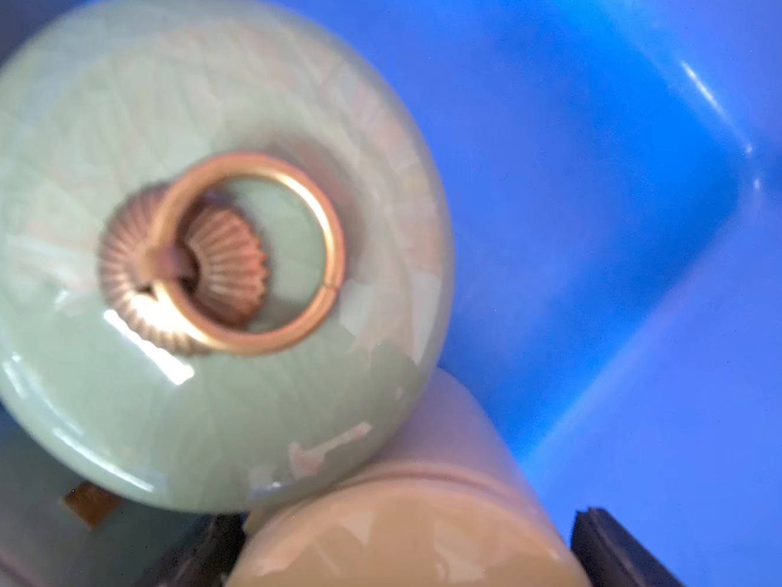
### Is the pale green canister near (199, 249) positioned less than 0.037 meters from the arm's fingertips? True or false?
false

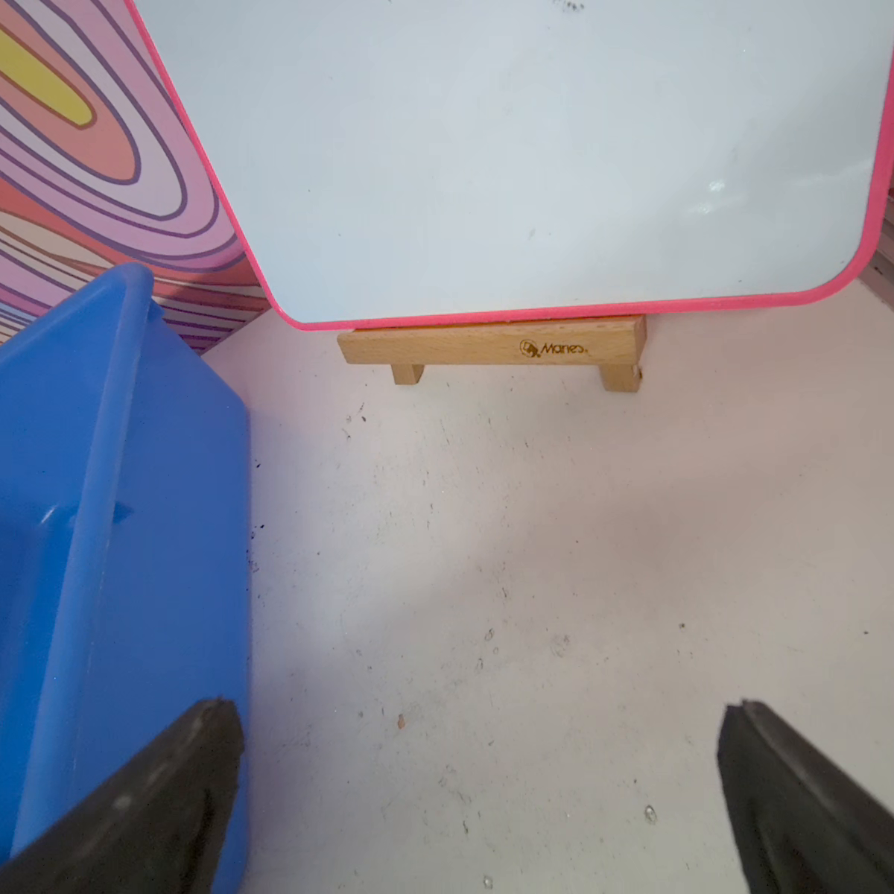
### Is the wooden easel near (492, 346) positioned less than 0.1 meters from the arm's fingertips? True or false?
false

